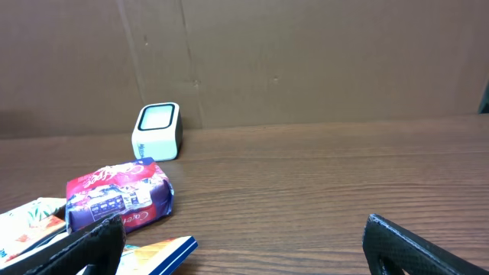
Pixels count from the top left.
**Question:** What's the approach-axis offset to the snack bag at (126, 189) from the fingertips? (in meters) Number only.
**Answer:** 0.193

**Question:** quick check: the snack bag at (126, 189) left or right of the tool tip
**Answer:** left

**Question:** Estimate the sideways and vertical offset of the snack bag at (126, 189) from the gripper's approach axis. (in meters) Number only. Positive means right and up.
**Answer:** (-0.154, -0.128)

